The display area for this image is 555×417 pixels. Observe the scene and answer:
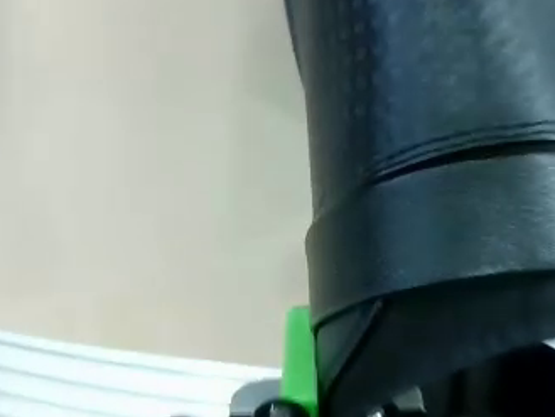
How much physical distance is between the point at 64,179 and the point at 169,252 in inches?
3.71

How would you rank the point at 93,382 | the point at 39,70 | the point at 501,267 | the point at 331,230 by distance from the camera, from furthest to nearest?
the point at 93,382, the point at 39,70, the point at 331,230, the point at 501,267

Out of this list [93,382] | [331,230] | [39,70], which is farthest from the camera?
[93,382]

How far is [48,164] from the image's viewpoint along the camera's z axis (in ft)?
1.42

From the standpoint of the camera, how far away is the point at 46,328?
445mm

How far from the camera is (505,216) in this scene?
0.323 feet

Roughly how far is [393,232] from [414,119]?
21mm

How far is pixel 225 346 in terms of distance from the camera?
0.44m

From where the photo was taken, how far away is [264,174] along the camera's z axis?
0.43m

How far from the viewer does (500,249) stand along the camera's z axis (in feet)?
0.32

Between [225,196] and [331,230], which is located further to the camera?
[225,196]

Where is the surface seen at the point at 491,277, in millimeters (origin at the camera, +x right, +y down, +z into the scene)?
(35, 12, 97)

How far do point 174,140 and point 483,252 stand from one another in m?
0.35

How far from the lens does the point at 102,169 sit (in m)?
0.43

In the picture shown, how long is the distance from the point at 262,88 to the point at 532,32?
32.4cm

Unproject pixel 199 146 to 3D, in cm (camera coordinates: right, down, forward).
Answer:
(-5.5, -4.3, 42.8)

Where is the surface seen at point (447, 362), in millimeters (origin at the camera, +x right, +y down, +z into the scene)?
(28, 26, 98)

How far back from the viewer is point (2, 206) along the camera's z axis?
1.433 feet

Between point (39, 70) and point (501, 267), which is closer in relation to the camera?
point (501, 267)

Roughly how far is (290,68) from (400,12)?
1.028 feet

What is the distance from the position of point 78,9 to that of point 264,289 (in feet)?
0.81

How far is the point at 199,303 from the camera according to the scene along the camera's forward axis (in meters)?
0.44

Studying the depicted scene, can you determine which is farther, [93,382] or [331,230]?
[93,382]
